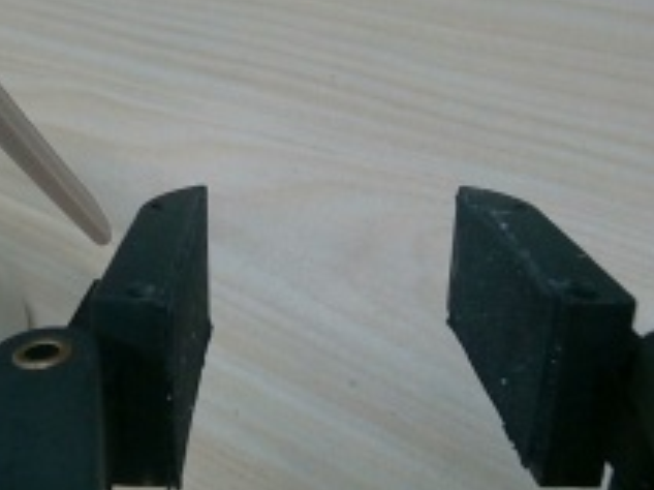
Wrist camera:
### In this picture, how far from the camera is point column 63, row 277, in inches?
7.4 inches

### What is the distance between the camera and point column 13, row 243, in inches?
7.8 inches

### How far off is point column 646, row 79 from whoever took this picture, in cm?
20.1 centimetres

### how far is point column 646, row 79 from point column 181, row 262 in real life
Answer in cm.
17.2 centimetres

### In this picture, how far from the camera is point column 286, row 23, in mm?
233 millimetres

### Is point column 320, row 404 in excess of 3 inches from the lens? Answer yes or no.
yes

